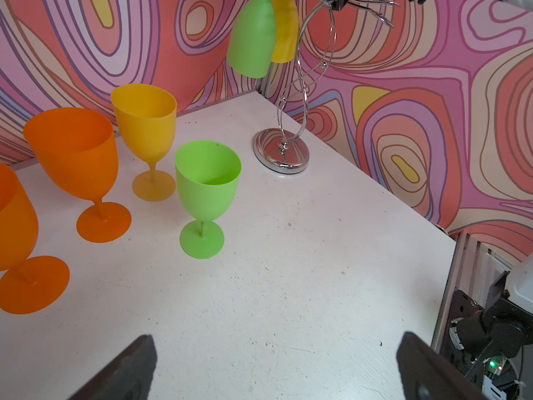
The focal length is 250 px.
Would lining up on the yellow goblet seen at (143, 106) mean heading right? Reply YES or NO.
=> NO
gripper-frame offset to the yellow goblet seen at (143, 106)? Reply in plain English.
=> Measured from the fingertips in the gripper's frame, the yellow goblet seen at (143, 106) lies 20 centimeters to the left, 5 centimeters up and 35 centimeters forward.
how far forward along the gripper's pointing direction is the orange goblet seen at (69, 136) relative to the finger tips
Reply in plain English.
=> The orange goblet seen at (69, 136) lies ahead of the gripper tips, along the gripper axis, by 27 centimeters.
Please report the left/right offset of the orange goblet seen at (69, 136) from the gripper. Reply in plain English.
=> The lateral shift required before the jaws line up with the orange goblet seen at (69, 136) is 26 centimeters to the left.
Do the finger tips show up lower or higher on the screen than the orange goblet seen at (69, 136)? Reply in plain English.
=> In the photo, the finger tips appear lower than the orange goblet seen at (69, 136).
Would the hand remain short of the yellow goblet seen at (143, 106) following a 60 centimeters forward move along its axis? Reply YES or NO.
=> NO
